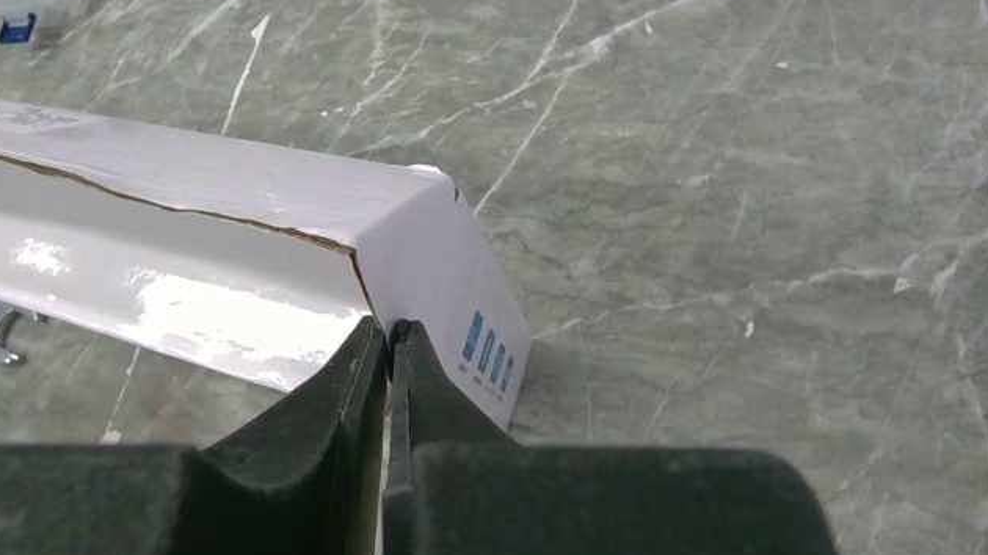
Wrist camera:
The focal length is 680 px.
Along the horizontal axis, is the box at pixel (212, 246) to the left of the gripper? True or false? -> True.
Moving 6 cm along the pointing direction, do the gripper's fingertips overshoot the box at pixel (212, 246)? True or false? -> True.
